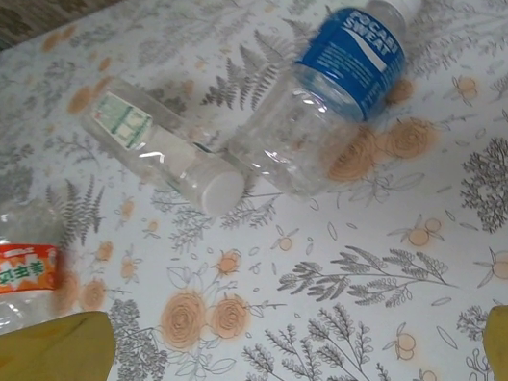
the blue bottle seen at x=340, y=78 forward distance from tips along the gripper's pointing direction:
159 millimeters
the white bottle seen at x=166, y=149 forward offset from the gripper tips along the gripper's pointing direction:
194 millimeters
the white bottle seen at x=166, y=149 side-to-side offset from the gripper axis:
94 millimeters to the left
lateral move to align with the blue bottle seen at x=340, y=78:
27 millimeters to the right
the blue bottle seen at x=340, y=78 vertical displacement from end effector boresight, wrist camera:
34 millimeters up
